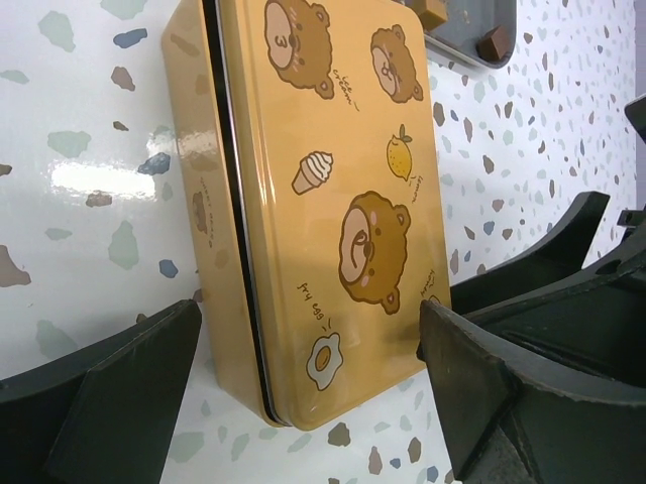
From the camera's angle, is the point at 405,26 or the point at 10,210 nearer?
the point at 10,210

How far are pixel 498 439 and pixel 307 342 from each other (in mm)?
87

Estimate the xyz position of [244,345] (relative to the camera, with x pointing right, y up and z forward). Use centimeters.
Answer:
(-3.5, -4.1, 16.2)

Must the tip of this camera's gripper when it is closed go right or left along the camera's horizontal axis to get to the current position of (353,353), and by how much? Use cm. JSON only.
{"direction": "right", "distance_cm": 1.9}

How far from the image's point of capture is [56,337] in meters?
0.159

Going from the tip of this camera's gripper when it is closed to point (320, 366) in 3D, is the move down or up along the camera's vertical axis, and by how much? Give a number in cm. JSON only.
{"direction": "down", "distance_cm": 2.5}

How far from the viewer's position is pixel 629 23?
597mm

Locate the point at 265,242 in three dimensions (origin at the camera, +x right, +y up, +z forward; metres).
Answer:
(-0.024, 0.001, 0.146)

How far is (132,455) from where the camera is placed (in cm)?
9.8

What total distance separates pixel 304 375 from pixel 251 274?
0.045 metres

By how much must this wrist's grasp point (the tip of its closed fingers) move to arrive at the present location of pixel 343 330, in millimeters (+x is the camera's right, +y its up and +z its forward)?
(14, -12, 21)

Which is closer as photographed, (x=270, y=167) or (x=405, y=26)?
(x=270, y=167)

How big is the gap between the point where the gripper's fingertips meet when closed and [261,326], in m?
0.020

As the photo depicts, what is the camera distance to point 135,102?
0.585 ft

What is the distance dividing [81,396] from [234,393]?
0.115 meters

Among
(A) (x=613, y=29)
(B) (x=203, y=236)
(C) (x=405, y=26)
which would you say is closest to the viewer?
(B) (x=203, y=236)

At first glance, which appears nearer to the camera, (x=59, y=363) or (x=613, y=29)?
(x=59, y=363)

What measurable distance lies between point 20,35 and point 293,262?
0.140 m

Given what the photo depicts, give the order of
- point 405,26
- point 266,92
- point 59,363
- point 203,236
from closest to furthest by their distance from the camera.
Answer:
point 59,363 → point 266,92 → point 203,236 → point 405,26

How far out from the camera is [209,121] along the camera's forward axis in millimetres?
155

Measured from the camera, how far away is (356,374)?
0.173 m

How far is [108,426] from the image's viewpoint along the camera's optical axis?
0.285ft

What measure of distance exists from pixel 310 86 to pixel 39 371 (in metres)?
0.131

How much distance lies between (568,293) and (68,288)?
0.202 metres

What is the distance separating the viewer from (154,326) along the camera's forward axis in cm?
11.3

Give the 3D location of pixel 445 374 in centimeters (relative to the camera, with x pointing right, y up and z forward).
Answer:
(3.5, -3.9, 11.7)

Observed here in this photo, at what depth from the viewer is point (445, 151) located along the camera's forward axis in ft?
1.038
